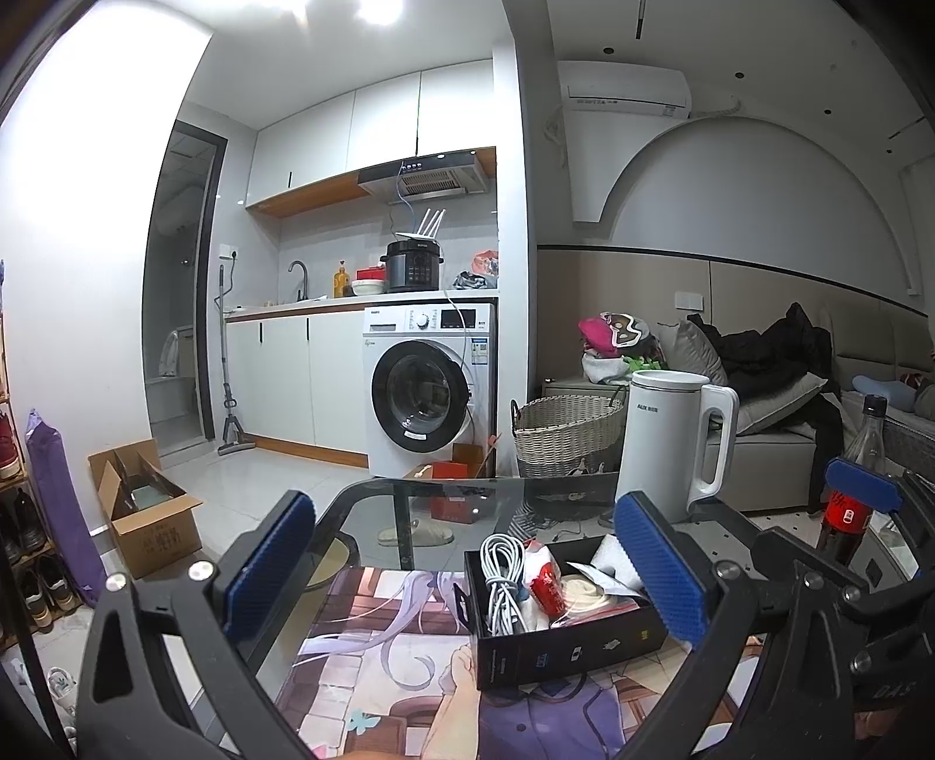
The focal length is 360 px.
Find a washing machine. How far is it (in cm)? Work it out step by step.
Position in the image: (430, 385)
Edge pixels: (366, 391), (494, 388)
Span in the image = √((494 − 366)² + (391 − 388)²) = 128 px
Physical span ≈ 58.0 cm
Depth = focal length × physical span ÷ span in the image = 360 × 58.0 ÷ 128 = 163.1 cm
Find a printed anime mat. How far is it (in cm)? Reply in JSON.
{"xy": [373, 673], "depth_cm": 23.0}
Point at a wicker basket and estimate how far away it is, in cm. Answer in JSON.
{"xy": [566, 432], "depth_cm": 119.0}
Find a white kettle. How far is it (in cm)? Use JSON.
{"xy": [677, 445], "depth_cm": 45.2}
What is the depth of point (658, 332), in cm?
159.4
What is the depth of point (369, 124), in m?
1.65
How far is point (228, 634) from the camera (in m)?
0.05
